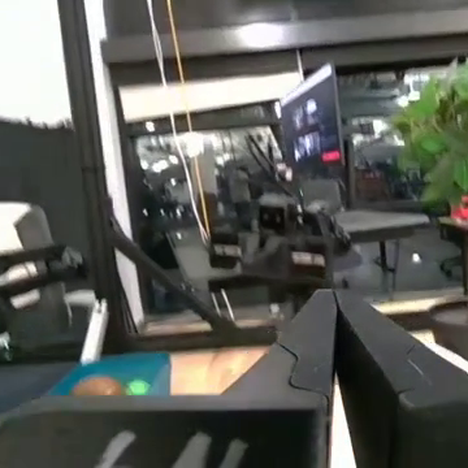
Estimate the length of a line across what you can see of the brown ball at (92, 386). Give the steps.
Actual size ≈ 5.3 cm
Edge pixels: (76, 386), (121, 386)
Apparent size = 121 - 76 = 45 px
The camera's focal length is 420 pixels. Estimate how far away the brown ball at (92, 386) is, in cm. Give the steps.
Distance from the camera = focal length × actual size / apparent size = 420 × 5.3 / 45 = 49.5 cm
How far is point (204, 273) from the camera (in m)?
1.19
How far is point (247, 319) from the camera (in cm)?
88.9
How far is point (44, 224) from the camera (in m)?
1.88
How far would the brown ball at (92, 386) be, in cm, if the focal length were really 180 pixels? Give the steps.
Distance from the camera = focal length × actual size / apparent size = 180 × 5.3 / 45 = 21.2 cm
